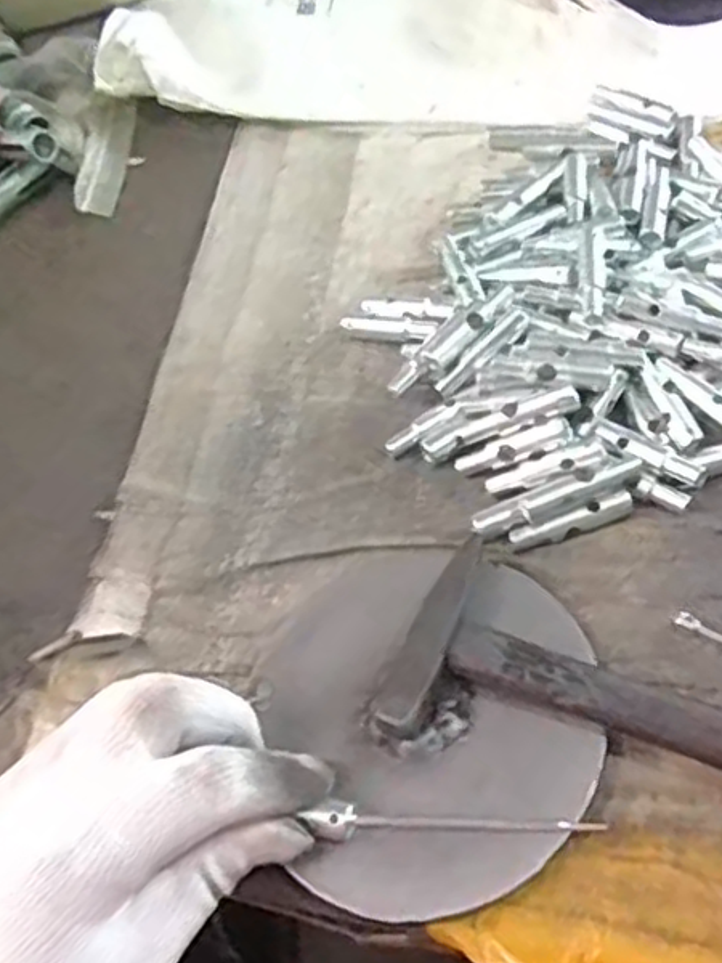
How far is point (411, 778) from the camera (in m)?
0.315
